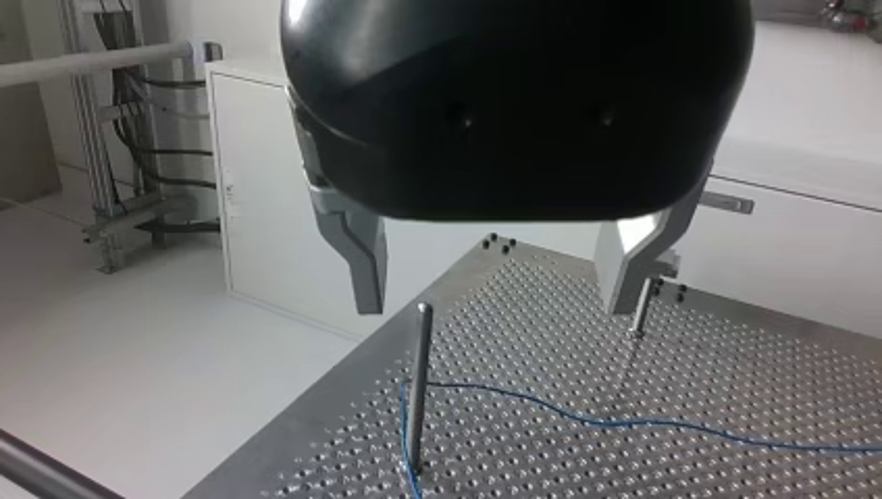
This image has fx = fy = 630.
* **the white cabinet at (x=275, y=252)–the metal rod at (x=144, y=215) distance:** 56.9 centimeters
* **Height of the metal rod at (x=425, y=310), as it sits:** 15.6 centimeters
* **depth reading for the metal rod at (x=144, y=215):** 207.4 centimeters
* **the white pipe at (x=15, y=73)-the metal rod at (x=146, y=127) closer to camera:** the white pipe
